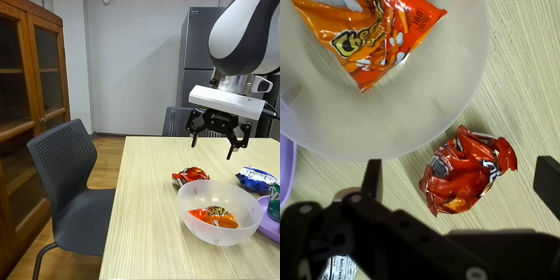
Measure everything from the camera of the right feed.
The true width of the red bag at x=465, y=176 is 7.6 cm.
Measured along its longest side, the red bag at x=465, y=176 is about 11.7 cm.
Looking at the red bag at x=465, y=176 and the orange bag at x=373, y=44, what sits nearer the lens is the orange bag.
